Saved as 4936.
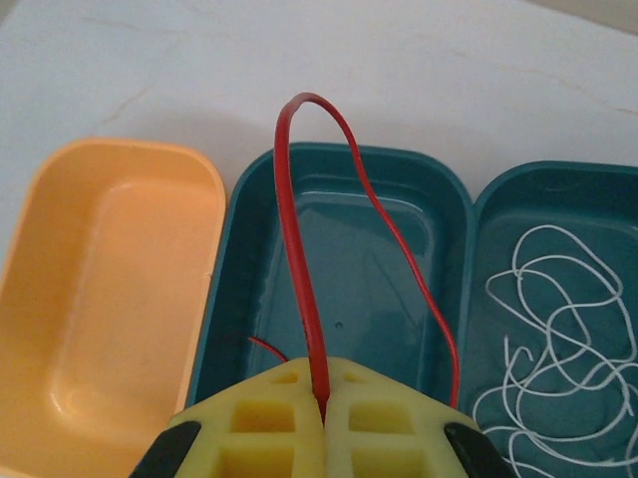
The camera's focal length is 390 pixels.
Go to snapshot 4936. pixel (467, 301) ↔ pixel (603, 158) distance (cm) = 18
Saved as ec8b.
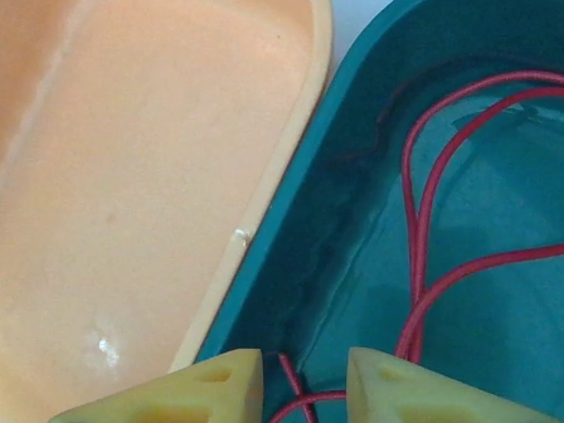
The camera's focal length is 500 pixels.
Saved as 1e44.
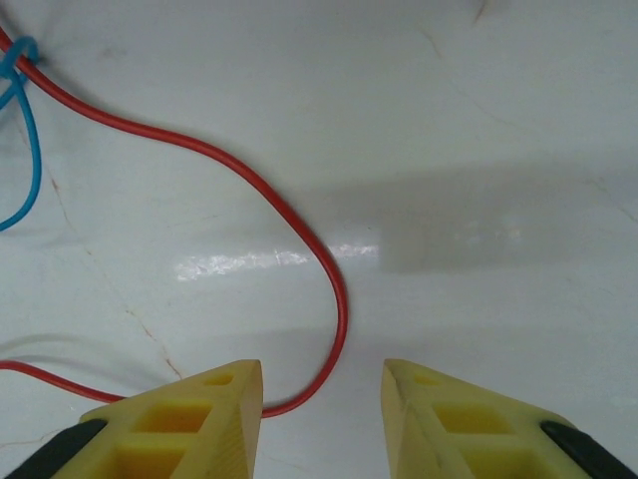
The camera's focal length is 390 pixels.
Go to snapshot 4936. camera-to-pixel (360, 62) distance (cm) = 35
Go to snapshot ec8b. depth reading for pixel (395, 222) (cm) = 19
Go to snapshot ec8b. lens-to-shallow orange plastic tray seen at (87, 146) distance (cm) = 23
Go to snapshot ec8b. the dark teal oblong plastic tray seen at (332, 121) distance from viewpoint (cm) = 13
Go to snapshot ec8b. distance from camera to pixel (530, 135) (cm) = 17
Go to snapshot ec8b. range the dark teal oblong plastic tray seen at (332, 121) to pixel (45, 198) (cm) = 16
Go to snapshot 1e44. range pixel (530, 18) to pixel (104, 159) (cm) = 11
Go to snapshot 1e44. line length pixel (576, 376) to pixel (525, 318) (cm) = 3
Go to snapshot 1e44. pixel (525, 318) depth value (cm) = 12
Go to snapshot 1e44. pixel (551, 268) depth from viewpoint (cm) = 11
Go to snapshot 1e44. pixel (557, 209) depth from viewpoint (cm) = 10
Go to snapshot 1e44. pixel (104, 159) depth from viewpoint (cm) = 11
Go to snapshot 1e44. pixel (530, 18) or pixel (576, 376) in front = pixel (530, 18)
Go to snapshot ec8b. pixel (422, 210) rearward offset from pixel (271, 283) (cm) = 2
